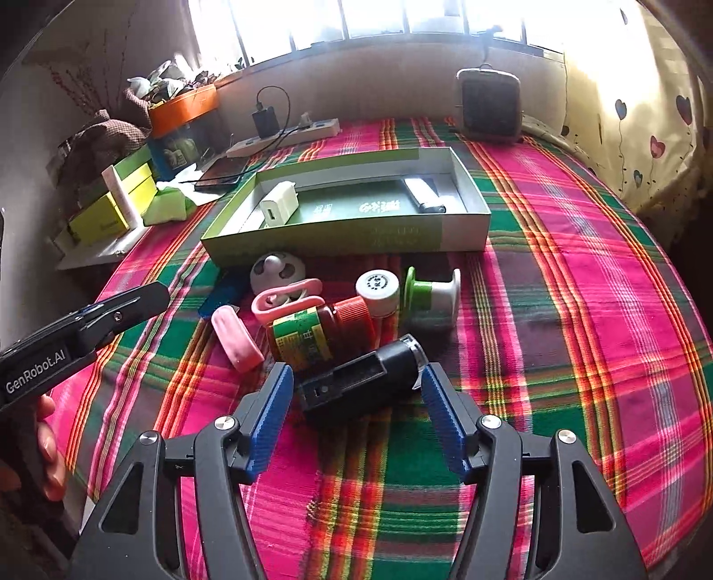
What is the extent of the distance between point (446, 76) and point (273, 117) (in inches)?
15.70

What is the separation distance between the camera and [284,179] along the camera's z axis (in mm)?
309

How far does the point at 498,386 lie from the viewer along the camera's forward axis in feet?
0.42

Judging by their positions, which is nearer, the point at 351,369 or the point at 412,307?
the point at 351,369

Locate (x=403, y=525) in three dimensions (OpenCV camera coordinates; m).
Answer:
(0.022, 0.103, 0.092)

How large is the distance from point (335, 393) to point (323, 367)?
2.5 cm

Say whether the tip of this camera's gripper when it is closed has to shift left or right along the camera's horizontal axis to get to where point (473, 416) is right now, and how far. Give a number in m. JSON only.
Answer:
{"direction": "right", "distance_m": 0.038}

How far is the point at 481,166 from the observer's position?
30.5 centimetres

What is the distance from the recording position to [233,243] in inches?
8.32

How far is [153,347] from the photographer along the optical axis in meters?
0.19

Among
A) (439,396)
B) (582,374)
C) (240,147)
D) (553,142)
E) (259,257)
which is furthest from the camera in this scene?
(240,147)

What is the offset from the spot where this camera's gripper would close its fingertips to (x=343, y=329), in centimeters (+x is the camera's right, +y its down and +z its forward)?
(-0.7, -2.1, 1.2)

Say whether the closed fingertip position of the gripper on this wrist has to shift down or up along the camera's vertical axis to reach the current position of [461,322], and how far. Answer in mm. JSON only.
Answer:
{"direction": "up", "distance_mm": 22}

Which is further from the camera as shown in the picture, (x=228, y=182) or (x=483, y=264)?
(x=228, y=182)

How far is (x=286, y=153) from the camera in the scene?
1.481 ft

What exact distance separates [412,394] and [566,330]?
0.11m

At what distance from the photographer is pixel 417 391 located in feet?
0.45

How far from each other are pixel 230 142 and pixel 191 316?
689 mm

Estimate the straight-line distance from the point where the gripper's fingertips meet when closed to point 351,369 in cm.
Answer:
0.4

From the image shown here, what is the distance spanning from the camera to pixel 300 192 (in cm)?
30.9

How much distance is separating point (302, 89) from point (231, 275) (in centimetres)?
58.7

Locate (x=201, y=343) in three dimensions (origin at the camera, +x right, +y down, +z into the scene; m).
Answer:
(-0.116, 0.033, 0.182)

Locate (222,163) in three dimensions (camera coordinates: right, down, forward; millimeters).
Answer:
(-253, -259, 432)

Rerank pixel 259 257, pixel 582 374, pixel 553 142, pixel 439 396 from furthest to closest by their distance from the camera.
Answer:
1. pixel 553 142
2. pixel 259 257
3. pixel 582 374
4. pixel 439 396

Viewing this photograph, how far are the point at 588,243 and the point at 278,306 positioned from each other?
0.28 meters

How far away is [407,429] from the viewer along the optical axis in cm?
12.4

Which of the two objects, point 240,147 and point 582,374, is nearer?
point 582,374
